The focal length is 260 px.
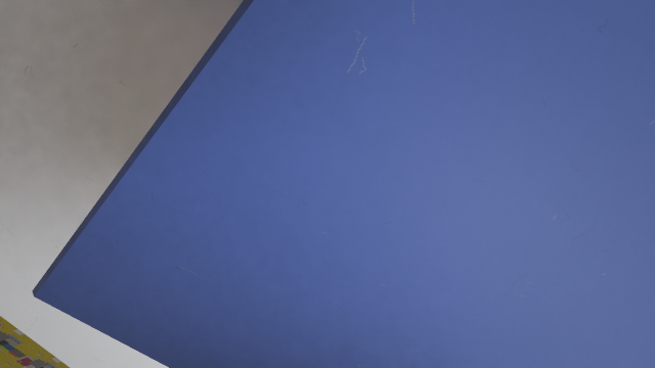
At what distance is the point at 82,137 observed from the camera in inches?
4.82

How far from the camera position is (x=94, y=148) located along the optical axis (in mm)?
125

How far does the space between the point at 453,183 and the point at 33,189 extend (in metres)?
0.20

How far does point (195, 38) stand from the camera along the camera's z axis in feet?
0.34

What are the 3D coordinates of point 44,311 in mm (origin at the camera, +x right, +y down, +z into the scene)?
(-193, 87, 175)

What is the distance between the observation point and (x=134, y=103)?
0.378 feet

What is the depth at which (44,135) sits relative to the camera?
0.12 meters

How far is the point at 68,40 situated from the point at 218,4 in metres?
0.07

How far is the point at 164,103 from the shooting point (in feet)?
0.38

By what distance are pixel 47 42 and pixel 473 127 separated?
162 millimetres

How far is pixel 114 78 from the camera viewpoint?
11.1cm

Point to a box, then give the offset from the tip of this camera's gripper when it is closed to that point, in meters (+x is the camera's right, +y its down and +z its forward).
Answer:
[388,193], offset (-0.005, -0.046, -0.096)

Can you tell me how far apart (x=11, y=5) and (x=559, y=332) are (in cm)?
18.9

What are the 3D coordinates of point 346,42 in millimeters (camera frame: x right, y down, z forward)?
(1, -10, 19)

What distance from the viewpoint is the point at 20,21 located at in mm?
103
